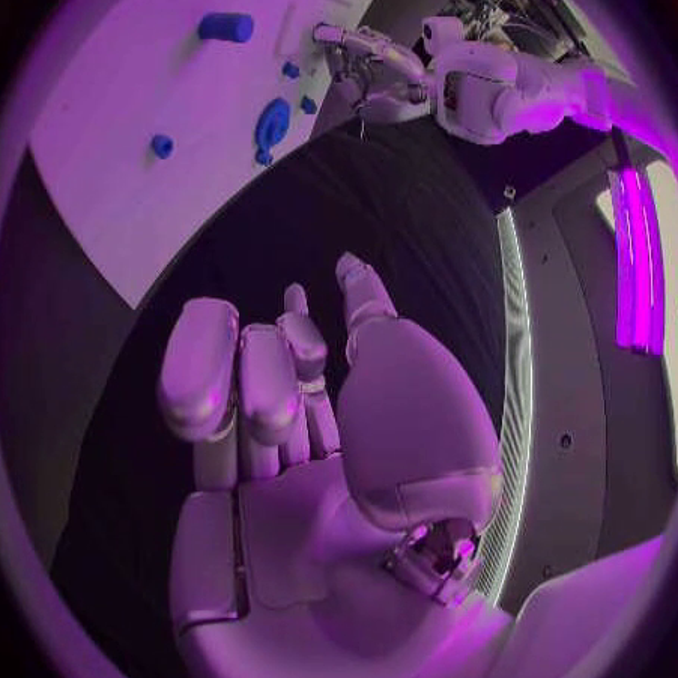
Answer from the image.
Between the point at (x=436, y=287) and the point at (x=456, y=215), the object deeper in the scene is the point at (x=456, y=215).
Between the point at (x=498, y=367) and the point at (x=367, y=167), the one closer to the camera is the point at (x=367, y=167).
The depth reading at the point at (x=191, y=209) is eighteen centimetres.
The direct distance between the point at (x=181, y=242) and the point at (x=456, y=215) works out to one hundred seventy-three centimetres.
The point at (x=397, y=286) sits eighty-three centimetres from the camera.
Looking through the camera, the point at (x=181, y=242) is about twenty centimetres away.
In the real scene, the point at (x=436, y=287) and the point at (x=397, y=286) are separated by twenty-nine centimetres, point to point.
